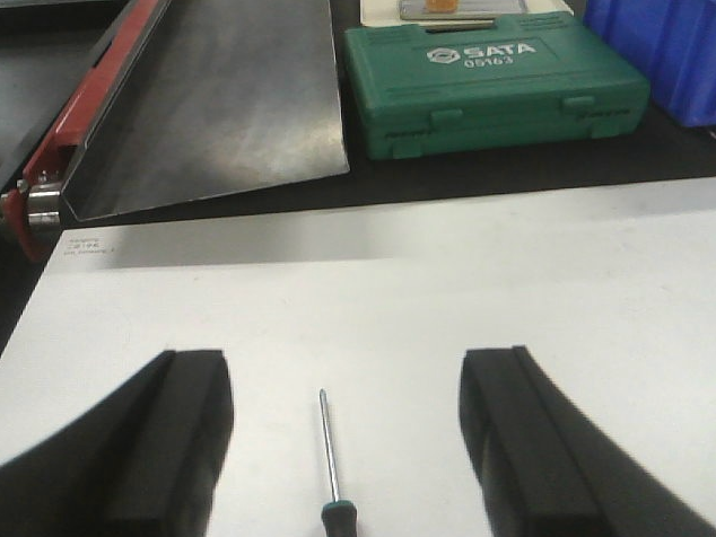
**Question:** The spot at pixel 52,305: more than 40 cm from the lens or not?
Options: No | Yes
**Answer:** Yes

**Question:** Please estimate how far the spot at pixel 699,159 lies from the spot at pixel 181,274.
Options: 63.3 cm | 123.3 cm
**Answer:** 63.3 cm

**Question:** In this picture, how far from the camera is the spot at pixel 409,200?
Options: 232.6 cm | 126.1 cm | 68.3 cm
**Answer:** 68.3 cm

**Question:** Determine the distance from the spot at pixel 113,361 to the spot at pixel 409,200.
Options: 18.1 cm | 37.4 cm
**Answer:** 37.4 cm

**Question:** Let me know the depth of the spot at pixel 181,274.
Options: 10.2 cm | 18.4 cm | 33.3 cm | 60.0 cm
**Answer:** 60.0 cm

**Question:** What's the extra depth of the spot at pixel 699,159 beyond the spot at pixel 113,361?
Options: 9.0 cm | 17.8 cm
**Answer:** 17.8 cm

